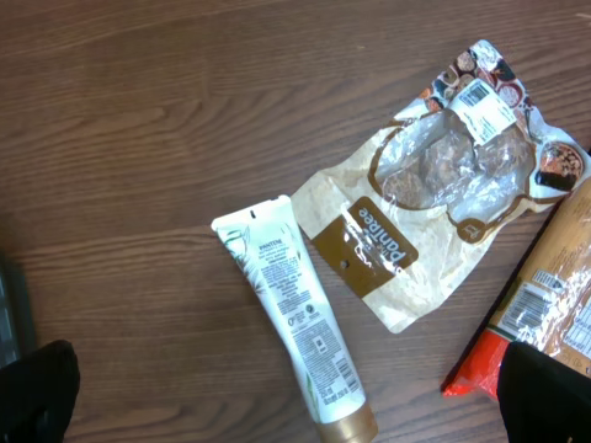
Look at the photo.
[request] Which horizontal direction should the packet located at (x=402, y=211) be moved so that it is in the centre of the image, not off to one side?
[reply] left
[request] relative to the tube, is the packet left or right in the picture?
[reply] right
[request] Estimate the width of the packet: is it above 50 mm? Write 1 for yes and 0 for no.
[reply] 1
